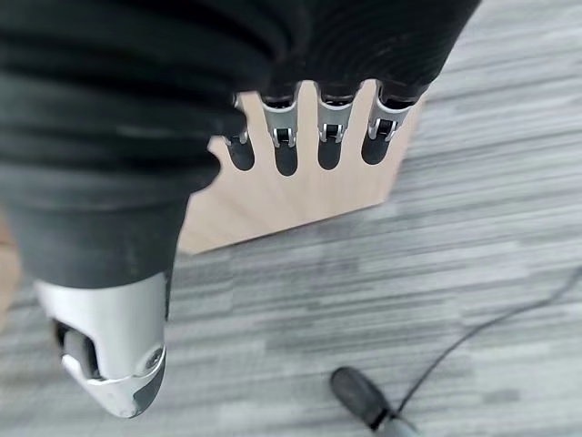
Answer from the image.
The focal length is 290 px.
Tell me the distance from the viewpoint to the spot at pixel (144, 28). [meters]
approx. 0.040 m
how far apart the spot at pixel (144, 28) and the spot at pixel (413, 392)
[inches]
approx. 26.5 in
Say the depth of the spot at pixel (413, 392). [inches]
approx. 21.7 in
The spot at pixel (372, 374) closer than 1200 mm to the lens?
yep
